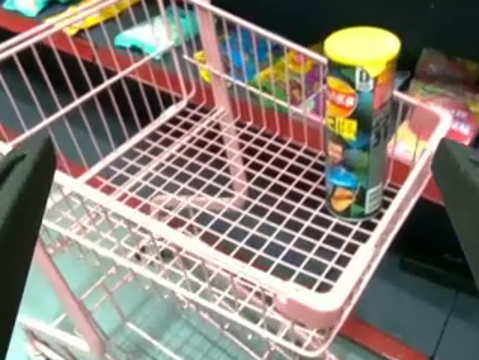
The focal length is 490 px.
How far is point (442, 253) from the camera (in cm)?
109.7
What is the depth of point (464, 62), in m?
0.92
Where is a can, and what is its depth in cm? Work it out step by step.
Position in the image: (363, 47)
Edges: (326, 123), (392, 123)
Apparent span = 392 − 326 = 66 px
Actual span ≈ 6.7 cm
Depth = focal length × actual span / apparent span = 490 × 6.7 / 66 = 49.7 cm
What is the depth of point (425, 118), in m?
0.54
